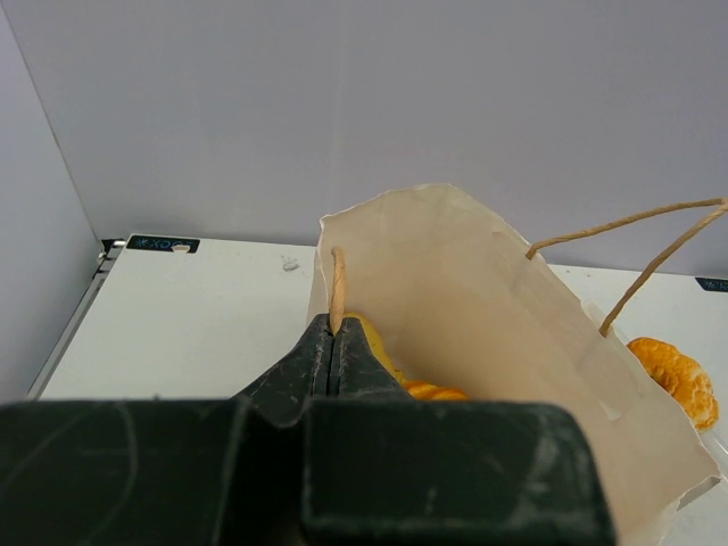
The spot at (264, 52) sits five hundred forty millimetres from the camera.
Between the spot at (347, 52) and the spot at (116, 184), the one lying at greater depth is the spot at (116, 184).
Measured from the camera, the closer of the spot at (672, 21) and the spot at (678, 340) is the spot at (672, 21).
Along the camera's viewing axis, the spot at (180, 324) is six hundred eleven millimetres out.
